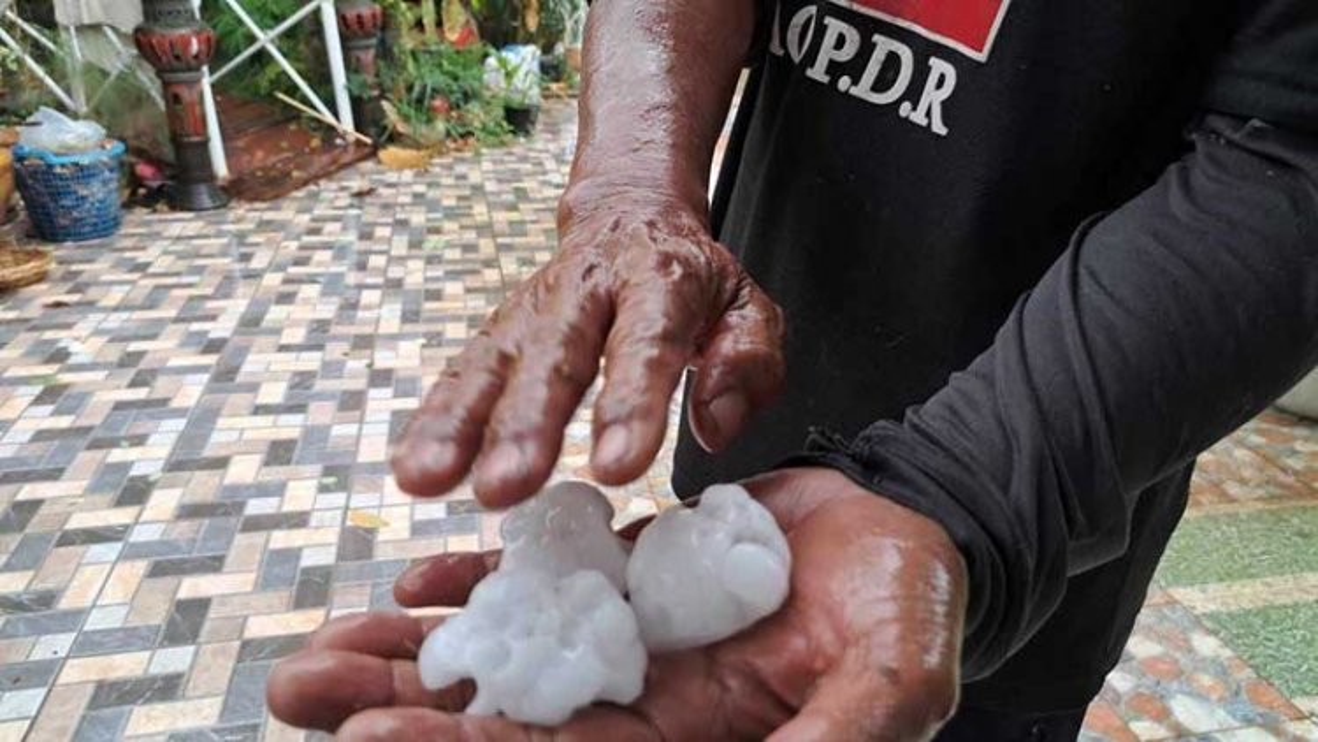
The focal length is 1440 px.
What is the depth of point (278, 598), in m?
2.148
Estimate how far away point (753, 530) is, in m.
0.980
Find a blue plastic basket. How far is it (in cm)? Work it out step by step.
Location: (71, 192)
Edges: (14, 173), (120, 208)
Apparent size = √((120 - 14)² + (208 - 173)²) = 112 px
Actual size ≈ 28.9 cm
Depth = focal length × actual size / apparent size = 1440 × 28.9 / 112 = 371.6 cm
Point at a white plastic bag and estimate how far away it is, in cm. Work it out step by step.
Location: (60, 132)
Edges: (20, 129), (104, 138)
Apparent size = √((104 - 20)² + (138 - 129)²) = 84 px
Actual size ≈ 22.1 cm
Depth = focal length × actual size / apparent size = 1440 × 22.1 / 84 = 378.9 cm
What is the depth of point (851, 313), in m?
1.192
